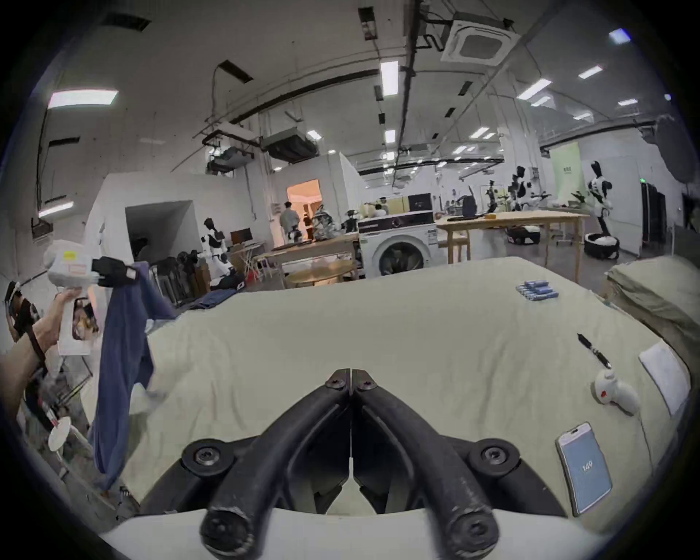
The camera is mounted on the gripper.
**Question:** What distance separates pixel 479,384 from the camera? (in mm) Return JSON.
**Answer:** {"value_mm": 314}

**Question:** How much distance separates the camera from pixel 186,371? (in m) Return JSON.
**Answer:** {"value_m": 0.483}

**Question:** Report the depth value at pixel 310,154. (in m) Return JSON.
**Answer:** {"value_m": 5.703}

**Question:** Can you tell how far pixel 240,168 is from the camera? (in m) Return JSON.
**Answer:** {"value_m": 5.595}

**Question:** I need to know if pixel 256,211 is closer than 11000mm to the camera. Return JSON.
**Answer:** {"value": true}

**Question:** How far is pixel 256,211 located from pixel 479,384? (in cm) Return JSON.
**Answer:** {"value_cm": 698.9}

